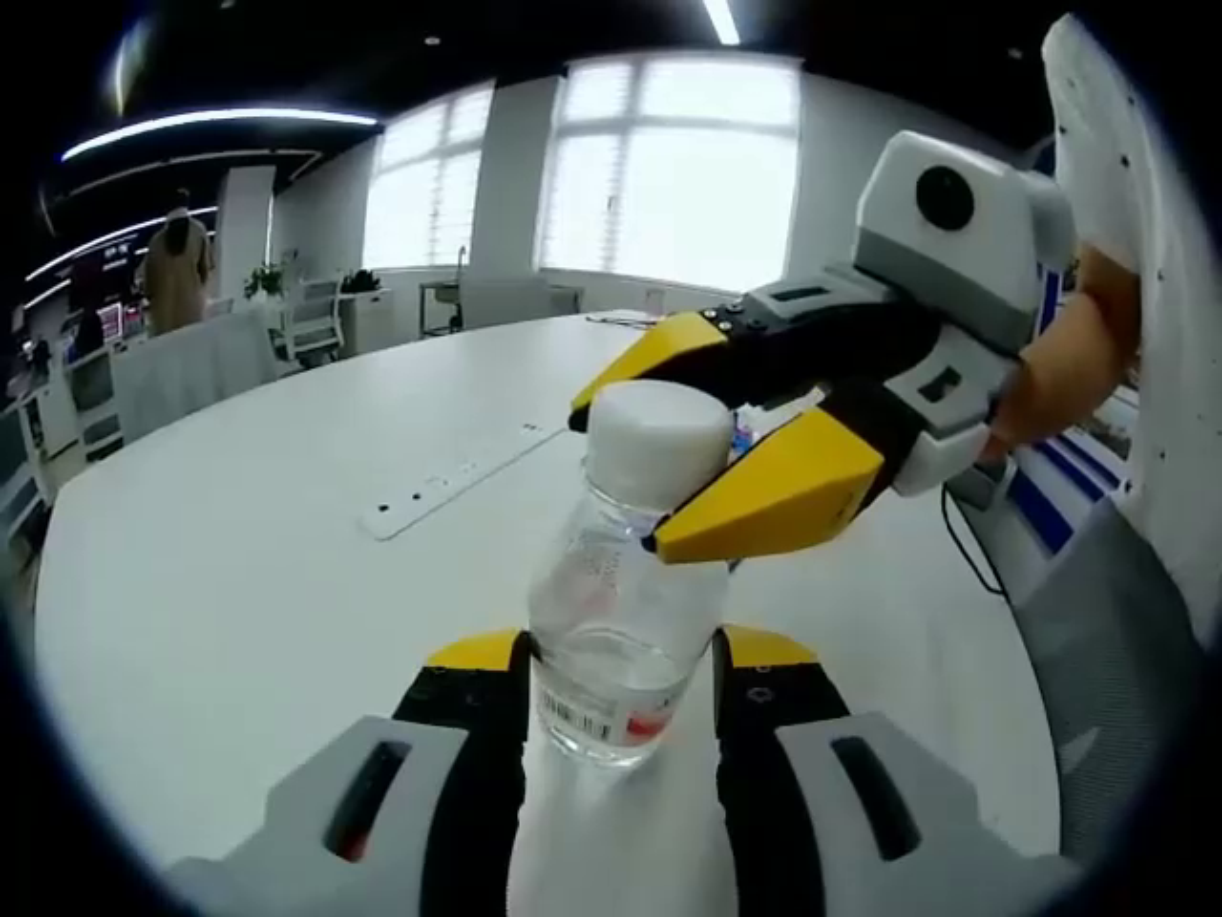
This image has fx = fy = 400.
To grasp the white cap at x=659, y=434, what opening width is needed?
Around 3.0 cm.
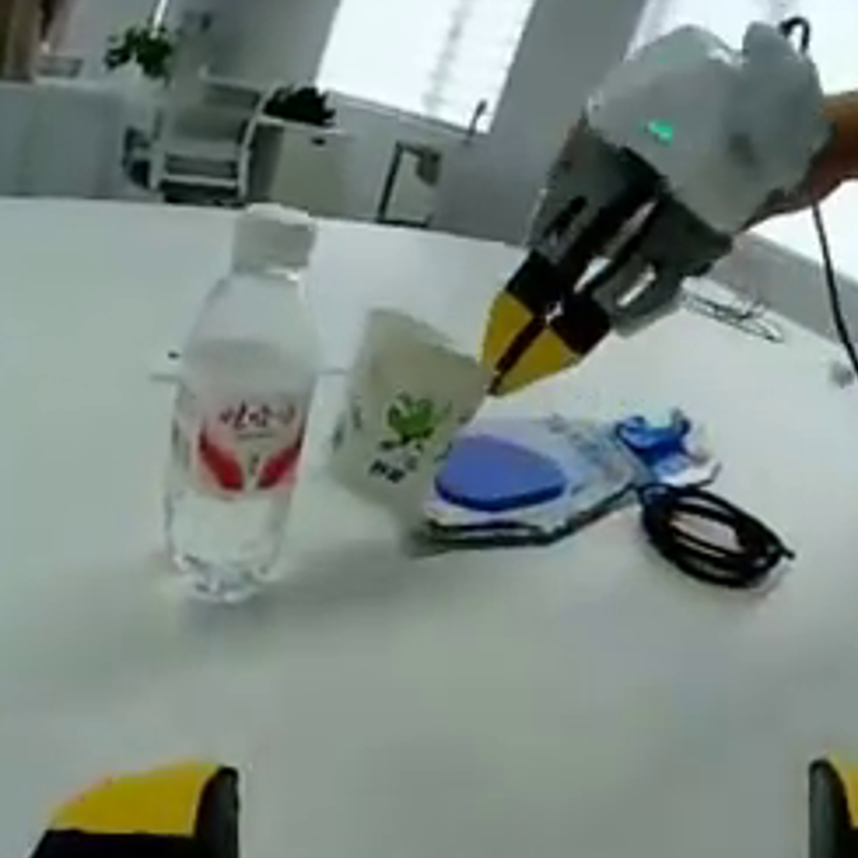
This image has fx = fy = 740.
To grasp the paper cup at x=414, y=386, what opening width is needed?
Around 5.4 cm.
